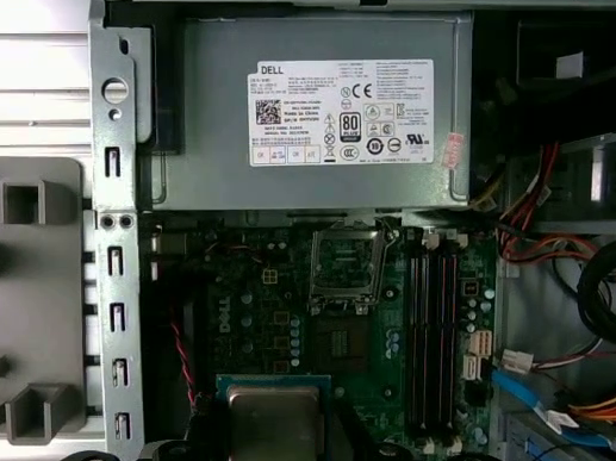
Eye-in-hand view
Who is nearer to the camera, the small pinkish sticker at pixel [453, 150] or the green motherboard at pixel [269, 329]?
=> The small pinkish sticker
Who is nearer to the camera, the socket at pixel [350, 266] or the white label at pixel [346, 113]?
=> The white label
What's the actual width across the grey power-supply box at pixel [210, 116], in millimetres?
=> Roughly 78 millimetres
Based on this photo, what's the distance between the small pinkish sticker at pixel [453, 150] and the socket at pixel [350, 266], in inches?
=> Roughly 6 inches
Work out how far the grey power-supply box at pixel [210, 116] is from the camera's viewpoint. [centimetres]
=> Roughly 19 centimetres
